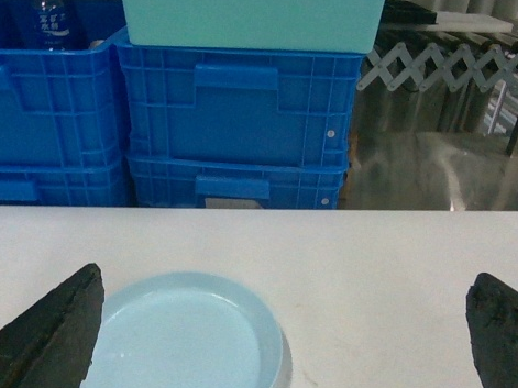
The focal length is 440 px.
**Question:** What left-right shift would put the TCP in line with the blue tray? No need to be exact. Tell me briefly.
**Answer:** From here, 7 centimeters left.

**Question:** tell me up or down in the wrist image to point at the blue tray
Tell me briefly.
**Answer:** Down, in the camera frame.

